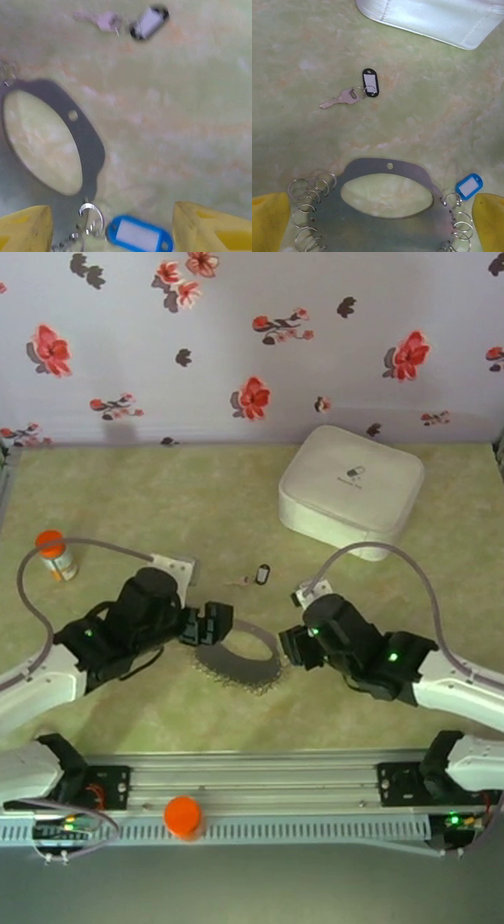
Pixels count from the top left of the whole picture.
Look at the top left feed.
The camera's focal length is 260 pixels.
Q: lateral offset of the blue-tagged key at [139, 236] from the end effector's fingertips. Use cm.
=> 2.2 cm right
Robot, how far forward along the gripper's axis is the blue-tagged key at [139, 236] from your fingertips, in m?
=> about 0.070 m
